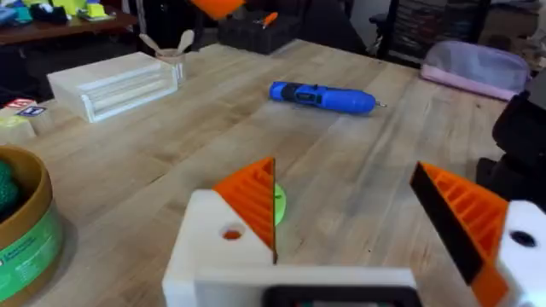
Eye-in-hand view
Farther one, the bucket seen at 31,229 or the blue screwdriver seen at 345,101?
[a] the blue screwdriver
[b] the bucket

a

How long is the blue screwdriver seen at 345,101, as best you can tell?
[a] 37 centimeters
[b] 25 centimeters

b

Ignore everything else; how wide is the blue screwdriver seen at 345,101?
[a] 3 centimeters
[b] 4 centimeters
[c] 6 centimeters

b

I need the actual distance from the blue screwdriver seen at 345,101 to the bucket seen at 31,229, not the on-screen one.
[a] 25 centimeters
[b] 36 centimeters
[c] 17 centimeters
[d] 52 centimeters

d

